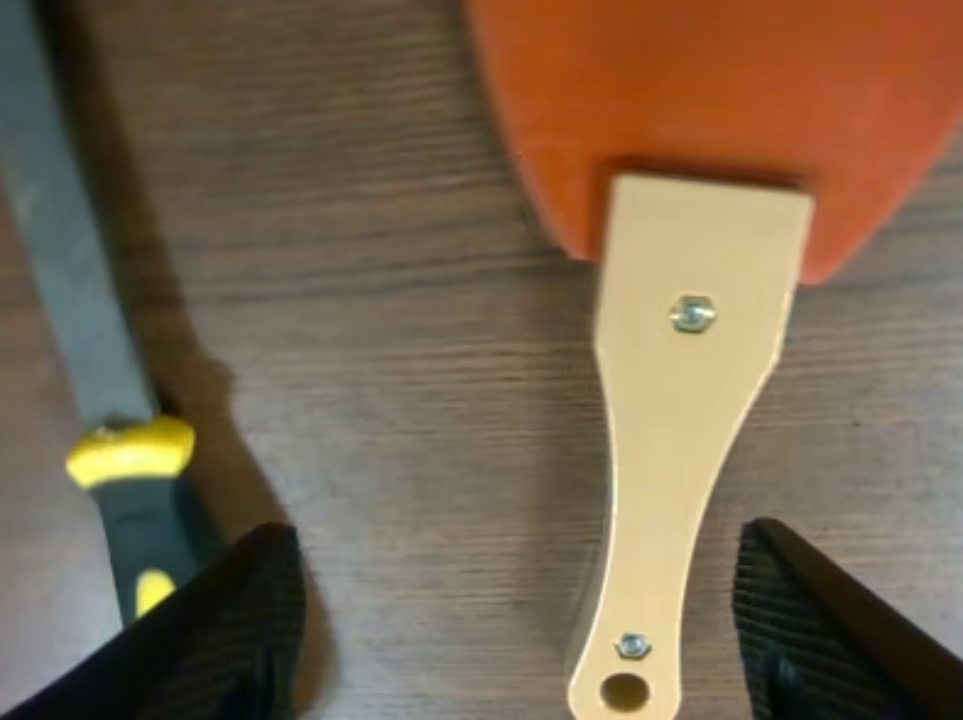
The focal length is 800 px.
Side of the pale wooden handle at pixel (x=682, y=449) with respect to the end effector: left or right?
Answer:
Right.
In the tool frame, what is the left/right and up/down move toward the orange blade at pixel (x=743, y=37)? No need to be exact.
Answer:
That's 4 cm right and 5 cm up.
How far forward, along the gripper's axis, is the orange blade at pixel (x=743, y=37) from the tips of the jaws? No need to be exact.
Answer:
7 cm forward.
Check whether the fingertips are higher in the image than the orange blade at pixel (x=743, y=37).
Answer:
No.
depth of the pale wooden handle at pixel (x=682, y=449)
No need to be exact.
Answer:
It's 15 cm away.
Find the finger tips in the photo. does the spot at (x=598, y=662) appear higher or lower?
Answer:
In the photo, the spot at (x=598, y=662) appears lower than the finger tips.
